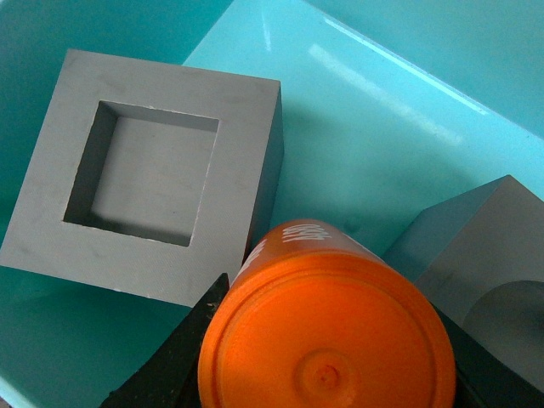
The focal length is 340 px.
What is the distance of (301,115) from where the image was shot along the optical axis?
0.211 meters

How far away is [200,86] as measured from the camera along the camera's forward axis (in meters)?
0.131

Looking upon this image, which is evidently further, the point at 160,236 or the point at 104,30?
the point at 104,30

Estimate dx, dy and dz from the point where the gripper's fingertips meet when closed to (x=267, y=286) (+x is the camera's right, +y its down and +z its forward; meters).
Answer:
(-0.009, -0.008, -0.040)

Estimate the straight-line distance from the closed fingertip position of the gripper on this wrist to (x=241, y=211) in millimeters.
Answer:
35

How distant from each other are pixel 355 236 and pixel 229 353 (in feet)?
0.483

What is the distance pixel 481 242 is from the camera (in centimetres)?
11.6

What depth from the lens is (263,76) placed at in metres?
0.217

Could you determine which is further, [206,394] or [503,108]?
[503,108]

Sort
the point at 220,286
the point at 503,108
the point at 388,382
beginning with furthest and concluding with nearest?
the point at 503,108, the point at 220,286, the point at 388,382

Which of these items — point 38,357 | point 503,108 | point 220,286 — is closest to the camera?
point 220,286

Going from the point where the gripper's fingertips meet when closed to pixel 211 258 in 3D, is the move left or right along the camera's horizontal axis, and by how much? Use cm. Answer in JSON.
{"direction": "left", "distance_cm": 2.9}

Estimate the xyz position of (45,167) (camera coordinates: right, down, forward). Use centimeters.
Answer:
(-8.6, -1.6, 12.7)

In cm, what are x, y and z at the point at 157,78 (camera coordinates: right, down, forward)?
(-4.5, -5.1, 13.2)

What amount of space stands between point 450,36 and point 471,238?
12.5 centimetres

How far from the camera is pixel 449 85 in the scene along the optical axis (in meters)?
0.209

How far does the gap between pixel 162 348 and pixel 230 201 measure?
2.46 inches

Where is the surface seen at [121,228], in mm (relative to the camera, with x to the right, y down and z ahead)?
(-60, 8, 133)

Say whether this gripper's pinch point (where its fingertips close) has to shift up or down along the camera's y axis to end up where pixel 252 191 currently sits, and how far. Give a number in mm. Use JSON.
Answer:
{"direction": "up", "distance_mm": 28}

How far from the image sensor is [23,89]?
0.461ft

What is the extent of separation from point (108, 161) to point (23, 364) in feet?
0.253

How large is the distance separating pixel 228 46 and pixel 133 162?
124 mm

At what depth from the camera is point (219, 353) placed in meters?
0.061

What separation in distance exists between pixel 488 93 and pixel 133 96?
0.637ft

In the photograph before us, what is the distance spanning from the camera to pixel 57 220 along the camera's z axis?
0.123 meters

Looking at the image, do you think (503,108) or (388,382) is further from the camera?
(503,108)

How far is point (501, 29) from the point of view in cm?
16.1
